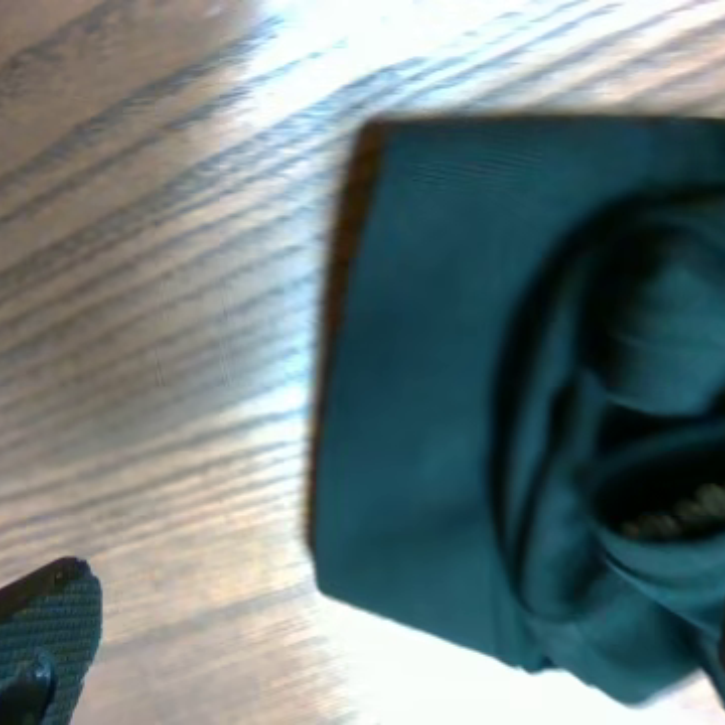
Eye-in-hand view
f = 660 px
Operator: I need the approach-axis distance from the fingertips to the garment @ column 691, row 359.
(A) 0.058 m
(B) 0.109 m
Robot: (A) 0.058 m
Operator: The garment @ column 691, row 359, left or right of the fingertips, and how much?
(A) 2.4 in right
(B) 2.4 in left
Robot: (A) 2.4 in right
